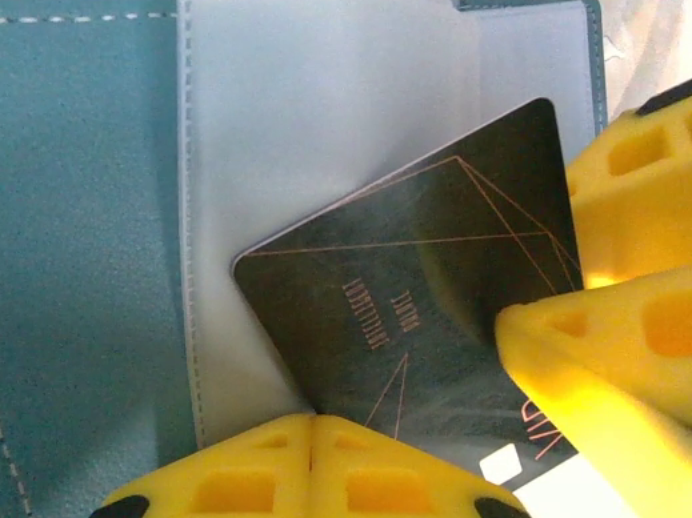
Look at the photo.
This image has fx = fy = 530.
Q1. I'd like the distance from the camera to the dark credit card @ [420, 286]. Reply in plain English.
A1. It's 88 millimetres away.

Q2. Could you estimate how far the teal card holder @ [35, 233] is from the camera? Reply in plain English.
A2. 67 millimetres or so.

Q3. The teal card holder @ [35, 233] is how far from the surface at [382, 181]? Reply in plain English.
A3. It's about 50 millimetres.

